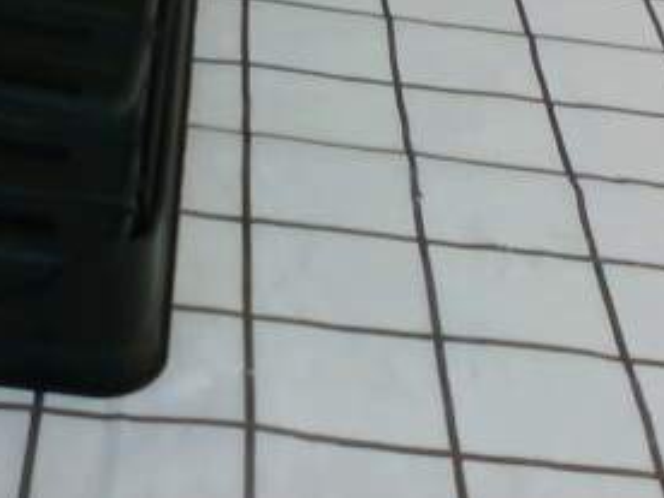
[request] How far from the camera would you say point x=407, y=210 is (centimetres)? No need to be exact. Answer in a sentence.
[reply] Measured from the camera, point x=407, y=210 is 45 centimetres away.
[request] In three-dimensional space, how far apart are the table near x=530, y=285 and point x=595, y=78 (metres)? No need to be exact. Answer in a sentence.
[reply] The table near x=530, y=285 and point x=595, y=78 are 0.13 metres apart.
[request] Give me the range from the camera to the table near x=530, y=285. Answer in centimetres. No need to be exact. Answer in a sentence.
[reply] The distance from the camera to the table near x=530, y=285 is 44 centimetres.
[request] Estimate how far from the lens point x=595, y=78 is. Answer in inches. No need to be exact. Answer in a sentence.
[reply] In this image, the depth of point x=595, y=78 is roughly 21 inches.
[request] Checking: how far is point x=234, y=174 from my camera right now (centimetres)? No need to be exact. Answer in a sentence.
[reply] In camera coordinates, point x=234, y=174 has a depth of 45 centimetres.
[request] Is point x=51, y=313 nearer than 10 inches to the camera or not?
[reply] No
